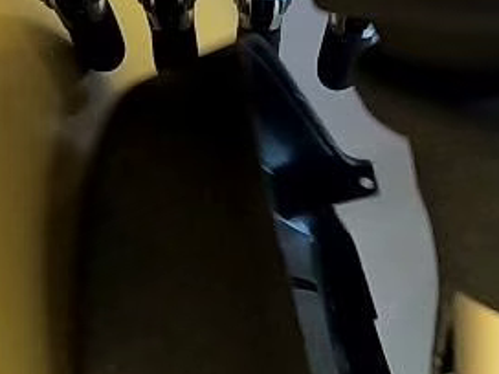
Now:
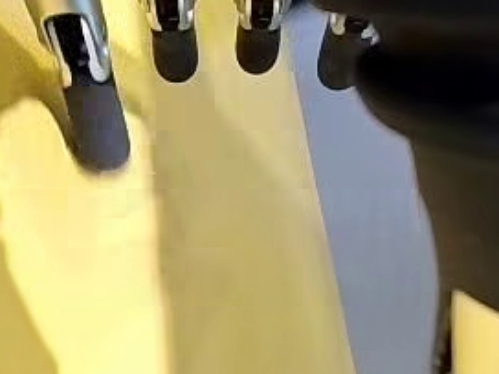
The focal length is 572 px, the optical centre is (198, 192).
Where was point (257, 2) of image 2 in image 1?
on the gripper
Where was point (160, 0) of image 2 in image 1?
on the gripper
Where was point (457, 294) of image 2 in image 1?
on the gripper
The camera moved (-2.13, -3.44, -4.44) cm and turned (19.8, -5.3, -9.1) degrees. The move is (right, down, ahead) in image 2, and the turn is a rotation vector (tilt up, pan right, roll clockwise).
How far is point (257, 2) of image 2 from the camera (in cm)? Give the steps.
In image 1: it moves with the camera, so can't triangulate
Depth by eye: about 15.0 cm
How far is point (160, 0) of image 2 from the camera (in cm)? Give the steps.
In image 1: it moves with the camera, so can't triangulate
Depth by eye: about 14.4 cm
